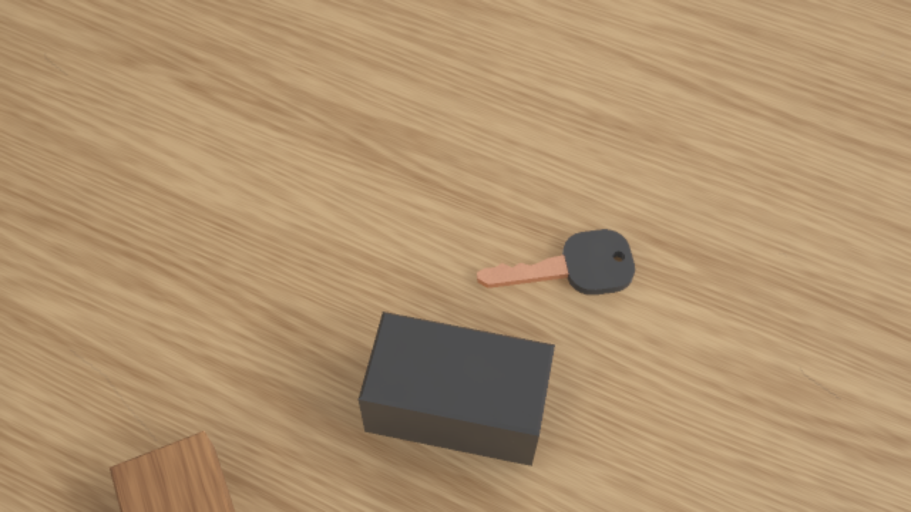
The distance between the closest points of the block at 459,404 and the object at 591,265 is 2.8 cm.
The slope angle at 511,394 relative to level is 0 deg.
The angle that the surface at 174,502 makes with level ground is 0 deg.
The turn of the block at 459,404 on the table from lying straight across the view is 12 deg.
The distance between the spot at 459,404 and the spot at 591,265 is 7.7 cm.
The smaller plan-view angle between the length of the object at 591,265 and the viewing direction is 80 deg.
